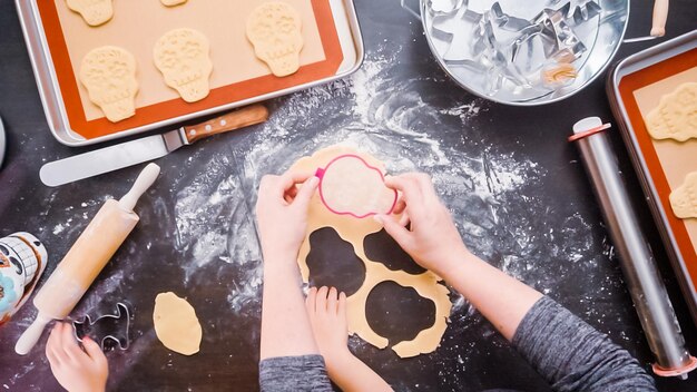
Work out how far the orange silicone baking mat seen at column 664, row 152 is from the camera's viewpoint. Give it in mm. approx. 1067 millimetres
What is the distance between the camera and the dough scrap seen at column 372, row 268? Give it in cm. approx. 108.1 centimetres
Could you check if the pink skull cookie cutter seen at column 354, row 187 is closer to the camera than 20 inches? no
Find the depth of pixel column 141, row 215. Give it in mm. approx. 1082 millimetres
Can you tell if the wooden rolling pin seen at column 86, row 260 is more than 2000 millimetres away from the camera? no
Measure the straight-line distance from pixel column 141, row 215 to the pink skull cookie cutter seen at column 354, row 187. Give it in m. approx. 0.275 metres
